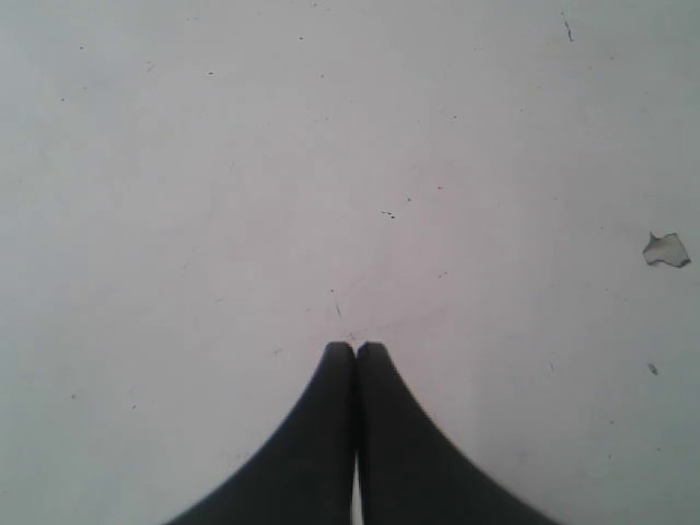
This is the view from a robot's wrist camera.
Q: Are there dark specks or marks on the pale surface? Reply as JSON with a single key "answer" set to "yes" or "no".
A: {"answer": "yes"}
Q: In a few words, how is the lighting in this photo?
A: Dim and fairly even
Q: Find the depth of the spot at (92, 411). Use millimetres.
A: Its depth is about 244 millimeters.
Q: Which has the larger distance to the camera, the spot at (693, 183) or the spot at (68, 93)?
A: the spot at (68, 93)
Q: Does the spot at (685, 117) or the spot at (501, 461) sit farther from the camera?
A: The spot at (685, 117), by depth.
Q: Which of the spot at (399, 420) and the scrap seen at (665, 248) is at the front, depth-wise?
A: It looks like the spot at (399, 420) is nearer.
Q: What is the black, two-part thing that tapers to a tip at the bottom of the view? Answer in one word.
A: Gripper
